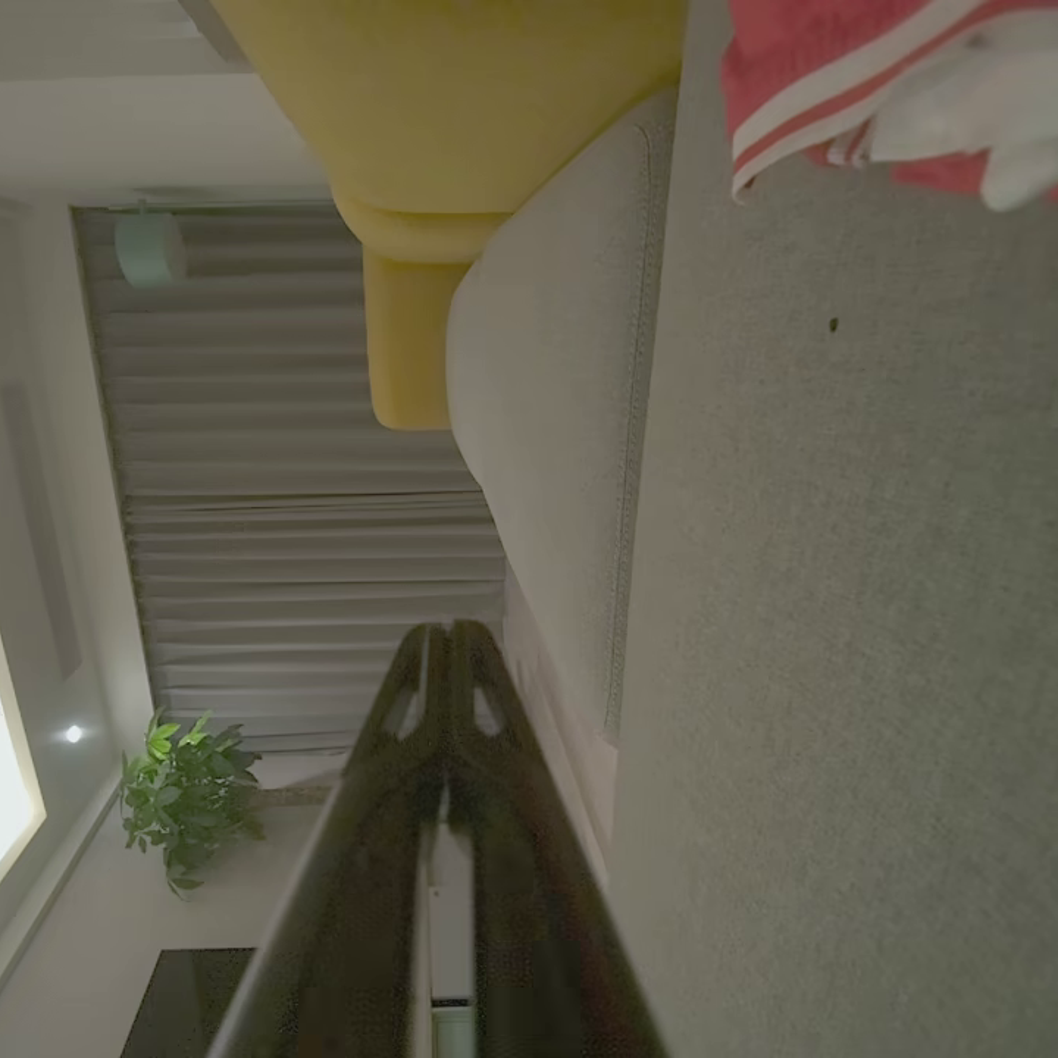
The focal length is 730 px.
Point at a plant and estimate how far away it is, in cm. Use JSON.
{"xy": [187, 783], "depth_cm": 337.0}
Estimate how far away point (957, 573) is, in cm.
15.7
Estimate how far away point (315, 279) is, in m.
3.43
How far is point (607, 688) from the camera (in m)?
0.64
